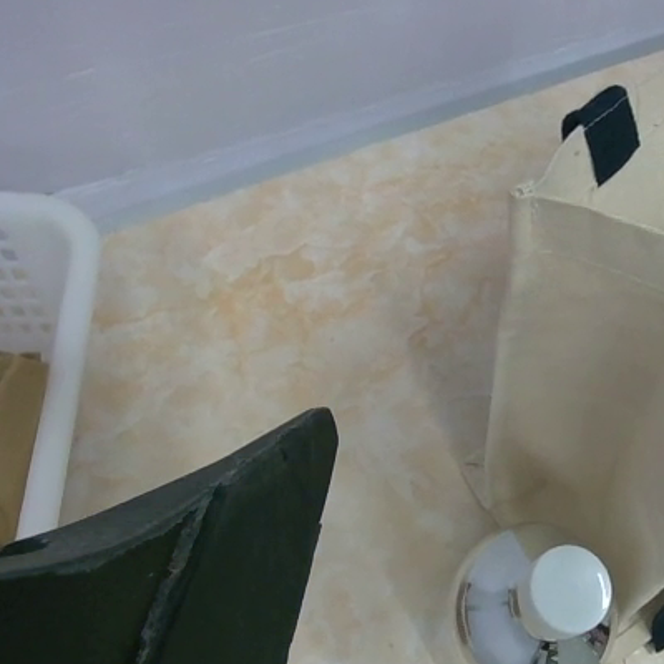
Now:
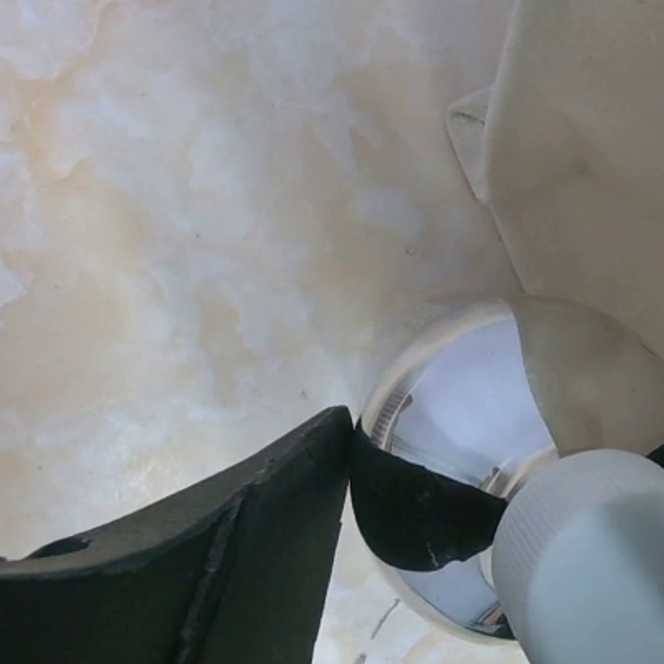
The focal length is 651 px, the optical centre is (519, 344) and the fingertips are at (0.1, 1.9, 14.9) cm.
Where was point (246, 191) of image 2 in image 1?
[353, 521]
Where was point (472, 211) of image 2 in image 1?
[481, 515]
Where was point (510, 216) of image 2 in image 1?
[501, 514]
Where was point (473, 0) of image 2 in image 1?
[469, 406]
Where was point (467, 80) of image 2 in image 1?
[470, 446]
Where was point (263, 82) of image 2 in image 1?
[362, 461]
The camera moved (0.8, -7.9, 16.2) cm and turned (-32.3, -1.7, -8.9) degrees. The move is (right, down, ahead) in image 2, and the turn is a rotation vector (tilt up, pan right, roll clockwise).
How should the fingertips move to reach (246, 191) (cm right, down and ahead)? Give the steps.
In image 1: (353, 521)
Lens distortion: small
Corrected for the turn = (353, 521) rotated by (32.3, 1.7, 8.9) degrees = (375, 118)
Parallax in x = 375 - 246 = 129 px
Pixels from centre = 375 - 519 = -144 px
Depth = (focal length · move right - pixels from centre · move ahead) / parallax = (651 · 0.8 - (-144) · 16.2) / 129 = (520.8 - (-2332.8)) / 129 = 2853.6 / 129 = 22.1 cm
Right of the camera = (x - centre x) · depth / focal length = (246 - 519) · 22.1 / 651 = -9.3 cm
Down from the camera = (y - centre y) · depth / focal length = (191 - 344) · 22.1 / 651 = -5.2 cm
Offset = (right, down, depth) - fingertips = (-9.3, -5.2, 22.1) - (0.1, 1.9, 14.9) = (-9.4, -7.1, 7.2) cm
Between the fingers? no
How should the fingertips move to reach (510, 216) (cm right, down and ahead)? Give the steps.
In image 1: (501, 514)
Lens distortion: small
Corrected for the turn = (501, 514) rotated by (32.3, 1.7, 8.9) degrees = (524, 135)
Parallax in y = 135 - 216 = -81 px
Pixels from centre = 135 - 344 = -209 px
Depth = (focal length · move down - pixels from centre · move ahead) / parallax = (651 · (-7.9) - (-209) · 16.2) / (-81) = (-5142.9 - (-3385.8)) / (-81) = -1757.1 / (-81) = 21.7 cm
Right of the camera = (x - centre x) · depth / focal length = (510 - 519) · 21.7 / 651 = -0.3 cm
Down from the camera = (y - centre y) · depth / focal length = (216 - 344) · 21.7 / 651 = -4.3 cm
Offset = (right, down, depth) - fingertips = (-0.3, -4.3, 21.7) - (0.1, 1.9, 14.9) = (-0.4, -6.2, 6.8) cm
Between the fingers? no
